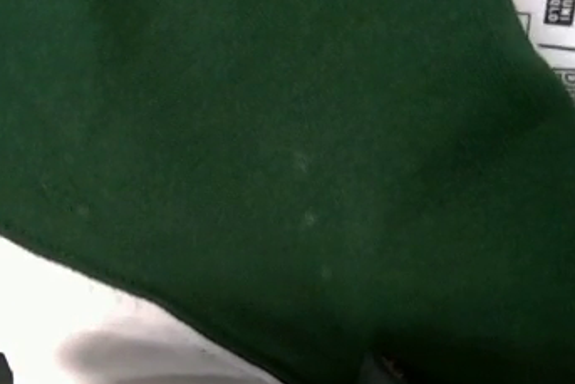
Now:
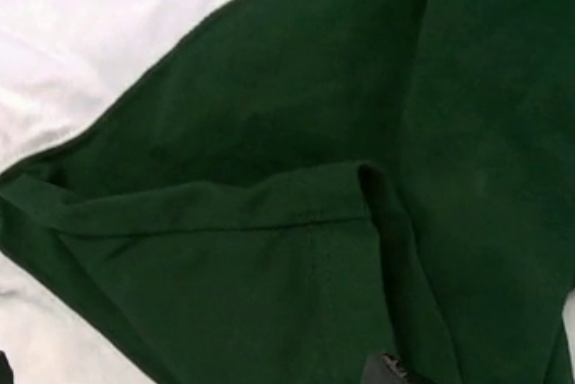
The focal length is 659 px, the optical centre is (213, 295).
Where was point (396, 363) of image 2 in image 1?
on the gripper
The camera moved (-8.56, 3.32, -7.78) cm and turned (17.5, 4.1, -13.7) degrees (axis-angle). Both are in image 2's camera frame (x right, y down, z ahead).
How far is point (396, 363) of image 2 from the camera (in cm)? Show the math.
Same point in image 1: it moves with the camera, so can't triangulate
Depth by eye ~ 13.4 cm
